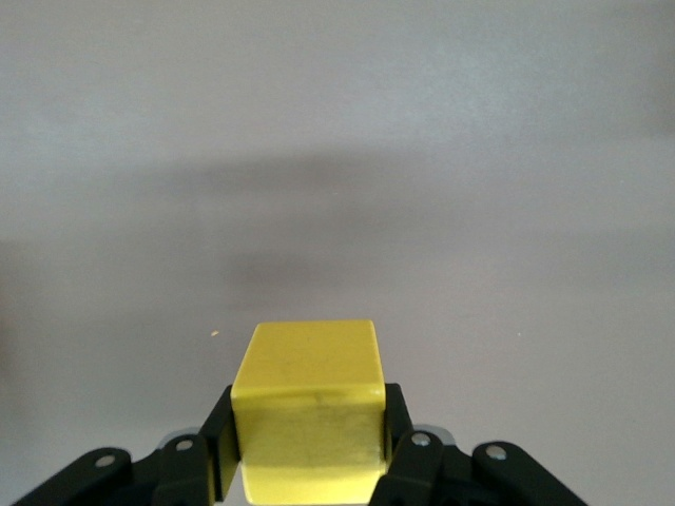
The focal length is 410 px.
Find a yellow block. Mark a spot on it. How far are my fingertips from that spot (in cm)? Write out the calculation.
Where the fingertips would meet: at (313, 403), depth ~ 16.4 cm
Yellow block: at (307, 402), depth ~ 12.7 cm
Ahead = object depth - fingertip depth = 12.7 - 16.4 = -3.7 cm
Right of the fingertips ~ 0.1 cm
Down from the fingertips ~ -1.4 cm
Distance = sqrt(ahead**2 + right**2 + down**2) = sqrt((-3.7)**2 + 0.1**2 + (-1.4)**2) = 4.0 cm
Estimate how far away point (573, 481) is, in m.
0.450
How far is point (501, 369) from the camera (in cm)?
41.8
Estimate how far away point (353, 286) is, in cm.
40.6
